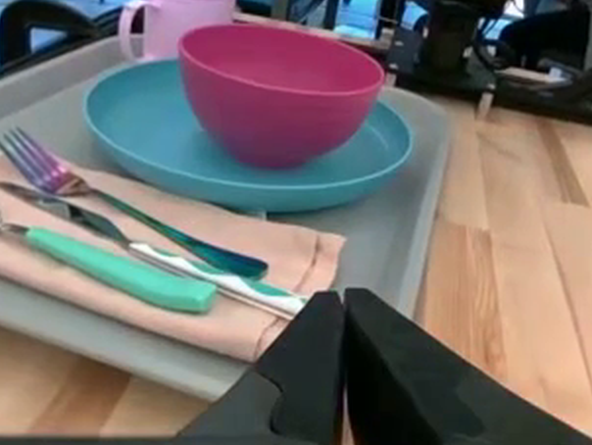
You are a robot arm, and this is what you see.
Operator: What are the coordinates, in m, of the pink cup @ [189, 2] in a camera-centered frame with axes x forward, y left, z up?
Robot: 0.606, 0.097, 0.196
